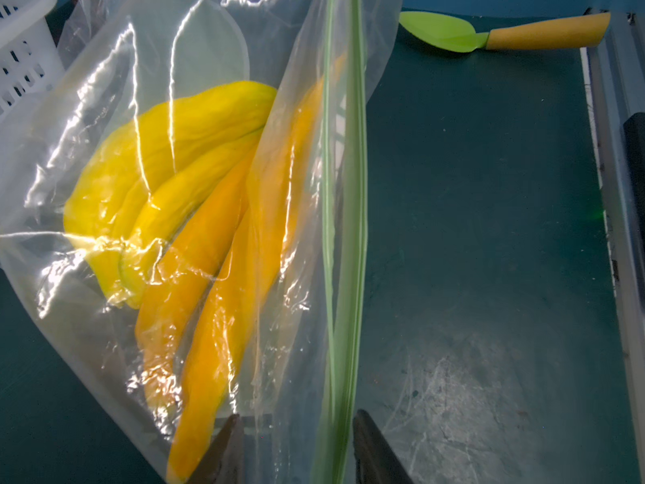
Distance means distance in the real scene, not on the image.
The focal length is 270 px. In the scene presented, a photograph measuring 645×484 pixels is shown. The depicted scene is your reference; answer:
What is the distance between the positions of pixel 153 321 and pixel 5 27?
0.625 ft

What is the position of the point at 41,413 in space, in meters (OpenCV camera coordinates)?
(-0.171, 0.097, 0.145)

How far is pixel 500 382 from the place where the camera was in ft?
0.568

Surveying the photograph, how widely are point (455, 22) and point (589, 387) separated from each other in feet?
1.232

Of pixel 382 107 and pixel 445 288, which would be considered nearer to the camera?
pixel 445 288

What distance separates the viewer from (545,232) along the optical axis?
0.228 metres

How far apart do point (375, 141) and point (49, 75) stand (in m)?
0.261

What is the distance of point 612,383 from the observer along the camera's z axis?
0.586ft

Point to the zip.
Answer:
(341, 209)

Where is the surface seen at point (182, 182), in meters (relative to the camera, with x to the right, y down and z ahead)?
(-0.084, -0.033, 0.155)

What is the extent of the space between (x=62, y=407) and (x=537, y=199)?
37.1 cm

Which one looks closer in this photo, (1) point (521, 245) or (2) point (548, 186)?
(1) point (521, 245)

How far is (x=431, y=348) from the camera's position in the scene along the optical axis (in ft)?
0.588

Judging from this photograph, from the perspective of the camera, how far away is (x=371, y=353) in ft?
0.573

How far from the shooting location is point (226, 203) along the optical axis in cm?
15.1

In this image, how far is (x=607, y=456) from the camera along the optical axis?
160 millimetres

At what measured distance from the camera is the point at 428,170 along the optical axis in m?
0.250
